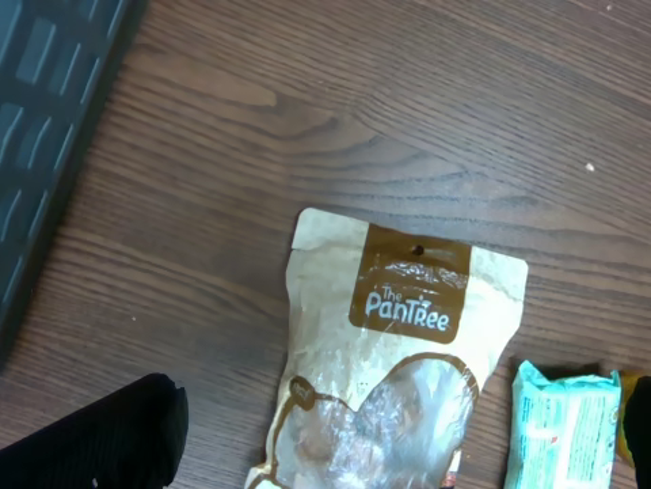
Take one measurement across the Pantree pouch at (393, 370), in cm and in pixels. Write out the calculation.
Physical size ~ 12.8 cm
Edge pixels: (289, 350), (482, 387)
Size in pixels = sqrt((482 - 289)**2 + (387 - 350)**2) = 197 px
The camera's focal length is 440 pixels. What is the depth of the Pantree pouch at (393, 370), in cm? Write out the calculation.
Depth = focal length * physical size / size in pixels = 440 * 12.8 / 197 = 28.6 cm
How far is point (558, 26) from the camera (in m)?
0.301
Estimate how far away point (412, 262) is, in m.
0.277
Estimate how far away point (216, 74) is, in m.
0.275
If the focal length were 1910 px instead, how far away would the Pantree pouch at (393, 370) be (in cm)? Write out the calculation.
Depth = focal length * physical size / size in pixels = 1910 * 12.8 / 197 = 124.1 cm
